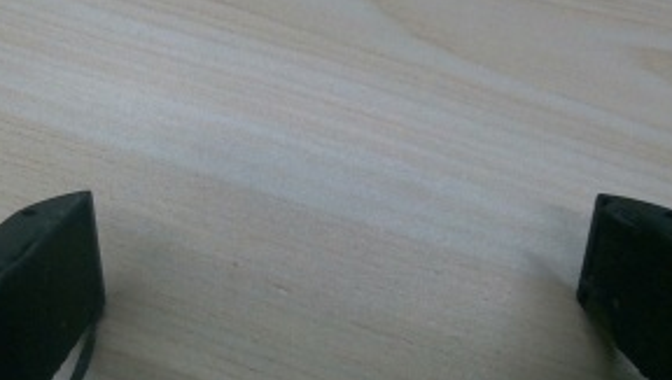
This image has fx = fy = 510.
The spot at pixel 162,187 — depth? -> Roughly 106mm from the viewpoint.
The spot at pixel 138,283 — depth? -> Roughly 96mm from the viewpoint.
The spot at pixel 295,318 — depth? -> Roughly 96mm from the viewpoint.
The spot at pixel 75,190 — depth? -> Roughly 104mm from the viewpoint.
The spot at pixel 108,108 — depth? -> Roughly 114mm from the viewpoint.
